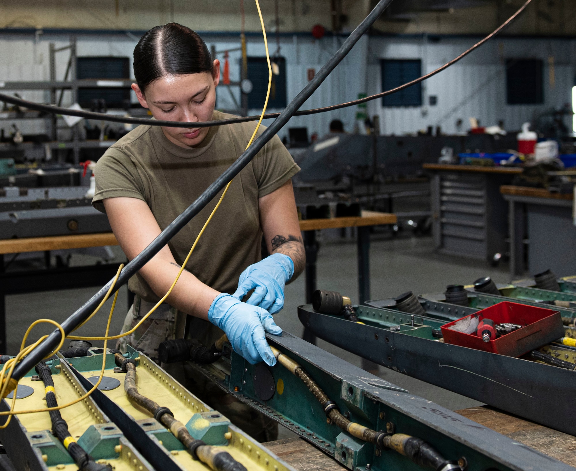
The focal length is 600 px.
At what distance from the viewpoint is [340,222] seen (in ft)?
8.97

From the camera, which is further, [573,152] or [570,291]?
[573,152]

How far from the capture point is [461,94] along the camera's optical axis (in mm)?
9883

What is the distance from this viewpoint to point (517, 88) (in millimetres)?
10180

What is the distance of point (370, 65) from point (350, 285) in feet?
19.4

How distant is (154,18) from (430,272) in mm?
5628

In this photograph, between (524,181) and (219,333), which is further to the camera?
(524,181)

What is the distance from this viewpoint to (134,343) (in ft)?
4.38

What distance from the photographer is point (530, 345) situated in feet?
3.43

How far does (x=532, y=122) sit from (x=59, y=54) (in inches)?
297

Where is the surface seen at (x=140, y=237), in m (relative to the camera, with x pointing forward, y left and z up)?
(1.13, 0.28, 0.00)

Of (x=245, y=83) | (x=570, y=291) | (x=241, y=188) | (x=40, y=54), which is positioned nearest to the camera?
(x=241, y=188)

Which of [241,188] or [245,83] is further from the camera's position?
[245,83]

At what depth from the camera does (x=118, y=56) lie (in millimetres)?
7945

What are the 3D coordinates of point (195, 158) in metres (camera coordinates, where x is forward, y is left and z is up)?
(1.25, 0.19, 0.16)

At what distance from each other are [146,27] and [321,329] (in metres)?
7.71

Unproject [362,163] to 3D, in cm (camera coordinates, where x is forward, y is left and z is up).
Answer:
(605, -75, 72)

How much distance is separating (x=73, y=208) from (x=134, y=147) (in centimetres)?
128

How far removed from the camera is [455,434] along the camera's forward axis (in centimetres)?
65

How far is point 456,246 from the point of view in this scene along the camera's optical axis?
505 centimetres

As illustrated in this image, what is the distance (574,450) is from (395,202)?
302 inches

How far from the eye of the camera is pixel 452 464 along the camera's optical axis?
0.65 metres

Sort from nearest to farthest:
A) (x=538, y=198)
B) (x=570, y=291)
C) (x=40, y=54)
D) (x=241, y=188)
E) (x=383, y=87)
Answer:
(x=241, y=188)
(x=570, y=291)
(x=538, y=198)
(x=40, y=54)
(x=383, y=87)
